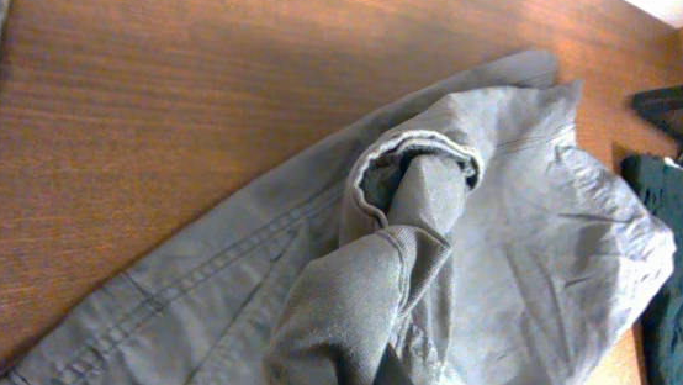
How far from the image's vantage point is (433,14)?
35.3cm

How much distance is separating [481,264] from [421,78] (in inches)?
6.29

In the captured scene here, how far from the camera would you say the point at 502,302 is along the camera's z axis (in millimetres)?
316

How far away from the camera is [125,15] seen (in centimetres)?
21.0

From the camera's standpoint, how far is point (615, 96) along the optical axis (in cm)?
55.6

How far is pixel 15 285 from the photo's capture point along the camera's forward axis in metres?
0.169

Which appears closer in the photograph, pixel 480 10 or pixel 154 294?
pixel 154 294

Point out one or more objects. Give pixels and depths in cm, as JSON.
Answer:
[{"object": "grey shorts", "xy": [522, 231], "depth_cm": 34.7}]

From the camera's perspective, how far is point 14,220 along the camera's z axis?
173 mm

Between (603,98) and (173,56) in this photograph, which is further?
(603,98)

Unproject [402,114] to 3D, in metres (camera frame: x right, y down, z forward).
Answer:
(0.047, -0.059, 0.304)

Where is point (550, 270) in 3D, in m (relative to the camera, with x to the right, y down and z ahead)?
(0.184, 0.069, 0.346)

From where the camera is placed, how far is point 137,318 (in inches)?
7.53

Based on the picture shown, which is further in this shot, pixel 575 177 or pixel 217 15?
pixel 575 177

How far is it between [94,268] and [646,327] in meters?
0.599

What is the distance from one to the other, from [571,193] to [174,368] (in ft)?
1.211

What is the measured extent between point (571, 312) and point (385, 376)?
1.116 feet

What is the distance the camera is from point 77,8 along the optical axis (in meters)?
0.198
